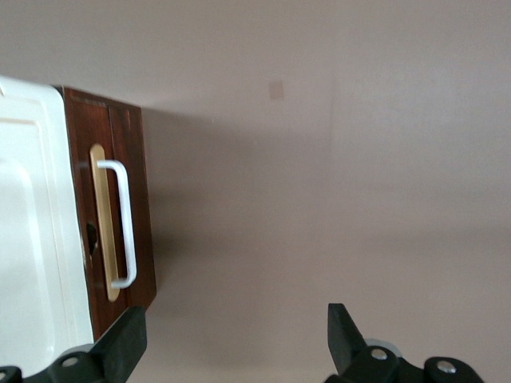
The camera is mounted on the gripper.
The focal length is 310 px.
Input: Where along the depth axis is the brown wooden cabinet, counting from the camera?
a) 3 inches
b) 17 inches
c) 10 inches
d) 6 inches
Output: b)
